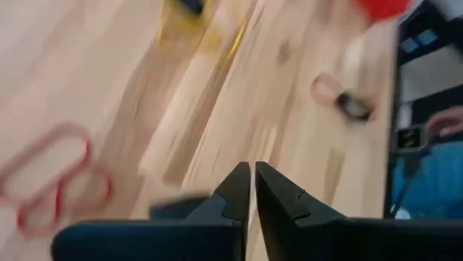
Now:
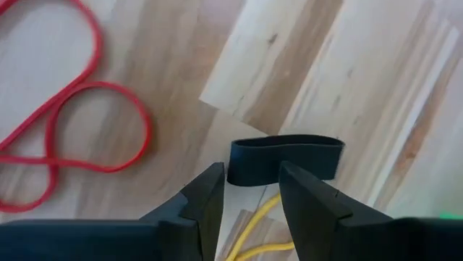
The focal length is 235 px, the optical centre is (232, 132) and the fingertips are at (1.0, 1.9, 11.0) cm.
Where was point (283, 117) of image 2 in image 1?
[183, 180]
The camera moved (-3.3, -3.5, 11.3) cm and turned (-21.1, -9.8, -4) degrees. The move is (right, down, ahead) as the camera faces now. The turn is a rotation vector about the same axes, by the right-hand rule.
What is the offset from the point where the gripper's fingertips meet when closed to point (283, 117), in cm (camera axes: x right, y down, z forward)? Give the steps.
Same point in image 1: (183, 180)
Lens distortion: small
With the camera's turn undone = (183, 180) rotated by (21.1, 9.8, 4) degrees = (224, 90)
Parallax in x = 224 - 283 = -59 px
Pixels from centre = 224 - 232 = -8 px
Depth = (focal length * move right - pixels from centre * move ahead) / parallax = (235 * (-3.3) - (-8) * 11.3) / (-59) = (-775.5 - (-90.4)) / (-59) = -685.1 / (-59) = 11.6 cm
Right of the camera = (x - centre x) * depth / focal length = (283 - 232) * 11.6 / 235 = 2.5 cm
Down from the camera = (y - centre y) * depth / focal length = (117 - 132) * 11.6 / 235 = -0.7 cm
Offset = (right, down, depth) - fingertips = (2.5, -0.7, 11.6) - (1.0, 1.9, 11.0) = (1.5, -2.6, 0.6) cm
Between the fingers? no
